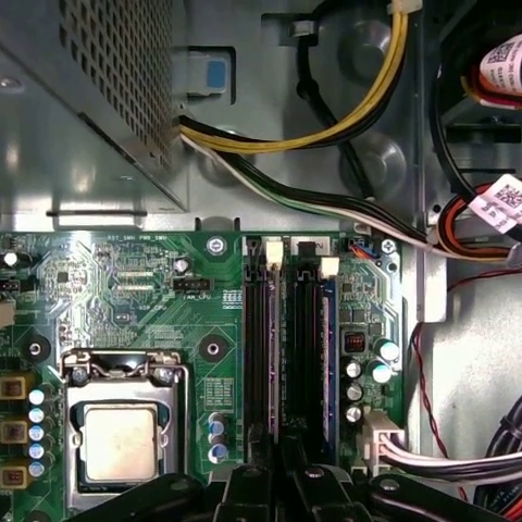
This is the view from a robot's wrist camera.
Prompt: Bucketing x into two bins where bin 0 is the left half, which does the processor socket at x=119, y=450 fall in, column 1 or column 0?
Response: column 0

Prompt: If only the right half of the picture were kept, would the processor socket be cropped out?
Response: yes

